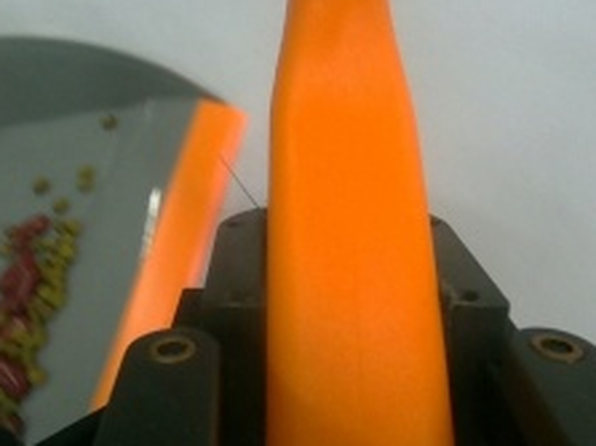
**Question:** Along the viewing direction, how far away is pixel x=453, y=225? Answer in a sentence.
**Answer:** Relative to the camera, pixel x=453, y=225 sits at a depth of 17.3 centimeters.

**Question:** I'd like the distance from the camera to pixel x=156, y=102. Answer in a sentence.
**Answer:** Pixel x=156, y=102 sits 21.0 centimeters from the camera.

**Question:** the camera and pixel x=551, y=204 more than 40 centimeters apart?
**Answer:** No.

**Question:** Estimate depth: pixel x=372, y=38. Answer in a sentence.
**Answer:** Looking through the camera, pixel x=372, y=38 is about 9.6 centimeters away.

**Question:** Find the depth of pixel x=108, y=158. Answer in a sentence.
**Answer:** The z-distance from the camera to pixel x=108, y=158 is 20.1 centimeters.

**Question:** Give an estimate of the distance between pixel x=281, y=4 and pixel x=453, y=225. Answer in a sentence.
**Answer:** The direct distance between pixel x=281, y=4 and pixel x=453, y=225 works out to 11.4 centimeters.

